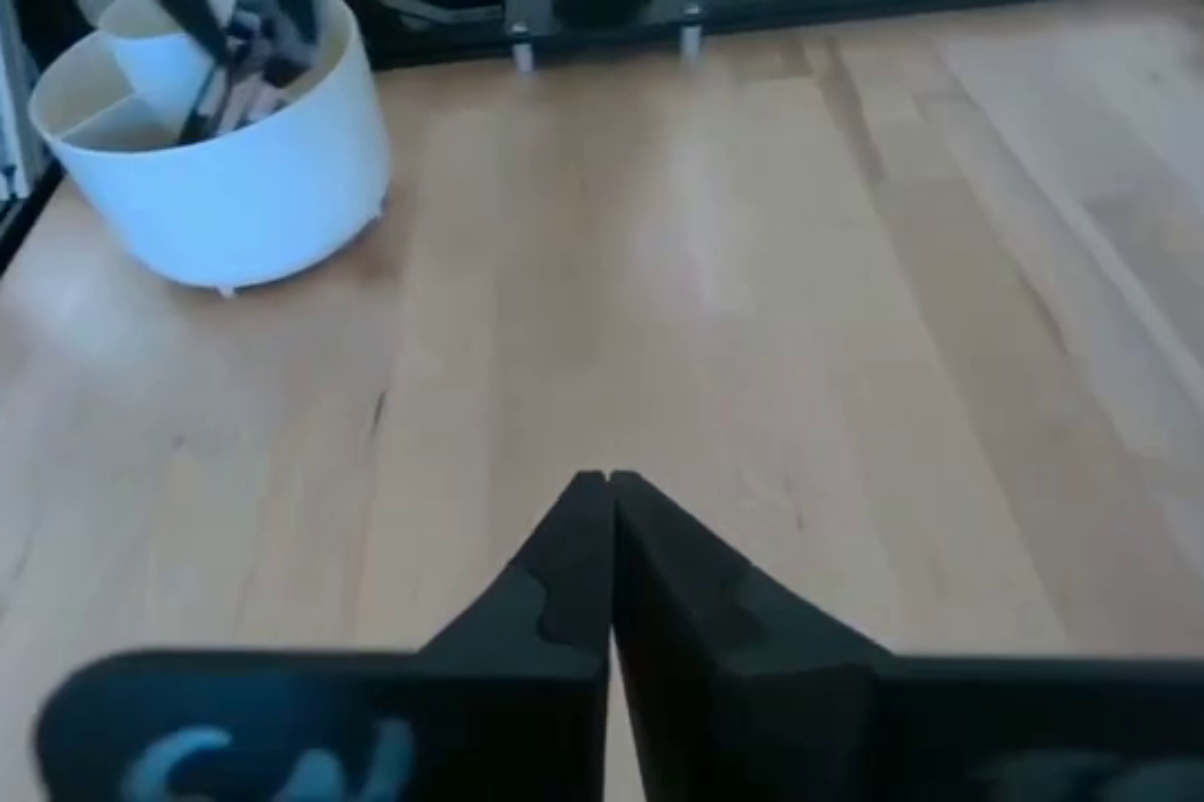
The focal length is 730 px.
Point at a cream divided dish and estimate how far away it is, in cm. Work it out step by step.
Location: (230, 210)
Edges: (71, 173), (385, 135)
Apparent span = √((385 − 71)² + (173 − 135)²) = 316 px
True span ≈ 13.8 cm
Depth = focal length × true span / apparent span = 730 × 13.8 / 316 = 31.9 cm
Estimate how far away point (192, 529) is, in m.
0.287
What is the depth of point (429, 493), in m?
0.287
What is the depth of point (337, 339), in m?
0.343
